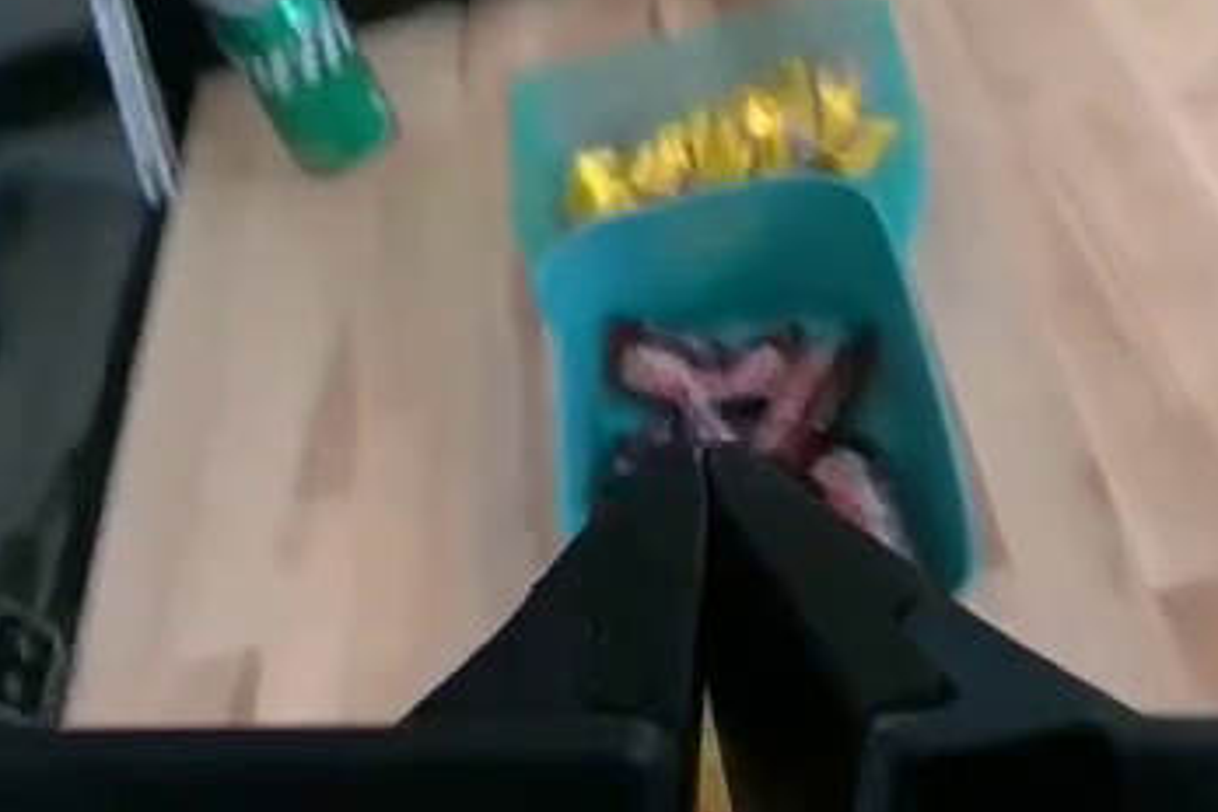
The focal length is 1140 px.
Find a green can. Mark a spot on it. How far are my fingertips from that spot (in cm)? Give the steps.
Where the fingertips would meet: pixel (713, 486), depth ~ 10.9 cm
Green can: pixel (274, 12), depth ~ 58.3 cm
Forward = object depth - fingertip depth = 58.3 - 10.9 = 47.4 cm
Right of the fingertips ~ -17.9 cm
Down from the fingertips ~ -16.3 cm
Total distance = sqrt(forward**2 + right**2 + down**2) = sqrt(47.4**2 + (-17.9)**2 + (-16.3)**2) = 53.2 cm
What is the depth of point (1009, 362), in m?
0.479
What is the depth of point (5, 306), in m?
2.002
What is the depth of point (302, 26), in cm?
59.2
